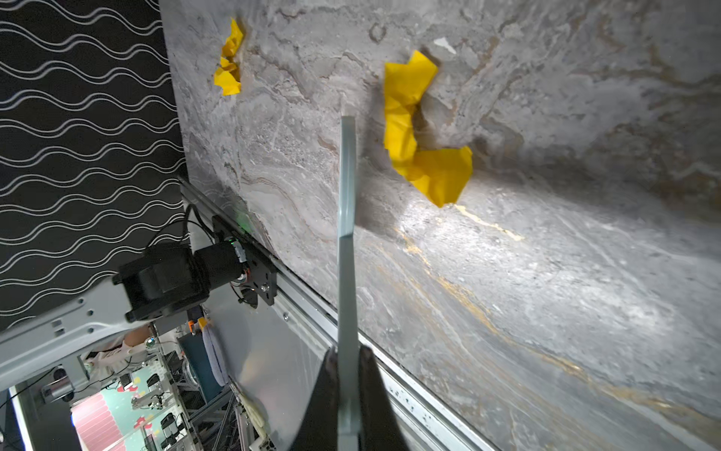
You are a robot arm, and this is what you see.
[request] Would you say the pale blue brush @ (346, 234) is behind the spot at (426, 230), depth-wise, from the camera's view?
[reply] no
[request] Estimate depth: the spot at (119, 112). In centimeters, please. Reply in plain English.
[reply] The estimated depth of the spot at (119, 112) from the camera is 48.1 centimeters.
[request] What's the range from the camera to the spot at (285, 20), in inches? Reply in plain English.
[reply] The depth of the spot at (285, 20) is 9.1 inches.
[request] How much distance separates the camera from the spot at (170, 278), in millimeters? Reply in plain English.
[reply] The camera is separated from the spot at (170, 278) by 325 millimeters.
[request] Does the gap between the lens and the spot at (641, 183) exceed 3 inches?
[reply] yes
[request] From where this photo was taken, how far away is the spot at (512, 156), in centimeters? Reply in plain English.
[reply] The z-distance from the camera to the spot at (512, 156) is 13.8 centimeters.
